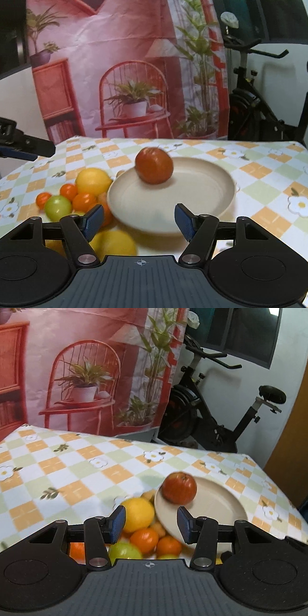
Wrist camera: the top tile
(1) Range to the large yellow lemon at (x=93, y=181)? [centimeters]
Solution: 27.1 centimeters
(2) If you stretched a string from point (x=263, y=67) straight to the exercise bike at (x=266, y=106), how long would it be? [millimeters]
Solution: 444 millimeters
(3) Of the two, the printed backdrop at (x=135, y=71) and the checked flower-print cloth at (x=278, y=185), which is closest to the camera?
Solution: The checked flower-print cloth
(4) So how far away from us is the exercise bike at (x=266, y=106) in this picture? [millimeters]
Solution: 996 millimeters
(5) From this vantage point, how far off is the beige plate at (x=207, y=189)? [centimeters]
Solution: 27.1 centimeters
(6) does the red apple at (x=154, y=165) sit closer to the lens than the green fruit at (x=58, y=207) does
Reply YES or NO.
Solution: NO
